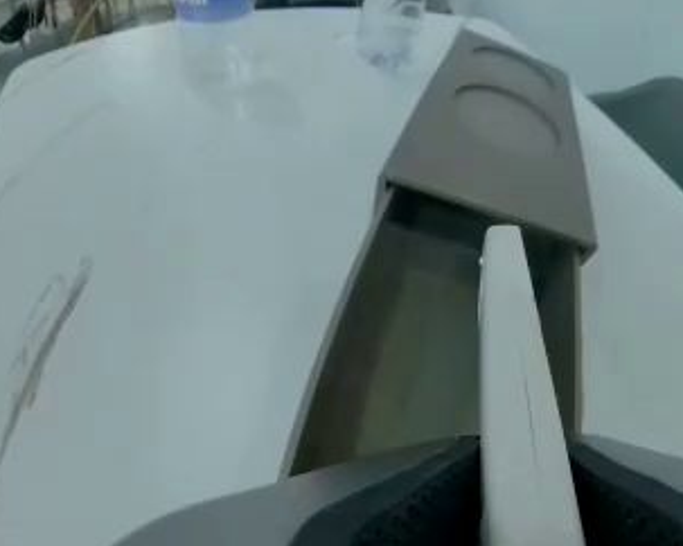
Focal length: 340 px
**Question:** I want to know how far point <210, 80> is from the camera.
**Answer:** The depth is 30.8 cm.

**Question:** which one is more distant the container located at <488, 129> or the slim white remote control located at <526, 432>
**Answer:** The more distant is the container.

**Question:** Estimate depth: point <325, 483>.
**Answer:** It's roughly 8.2 cm from the lens.

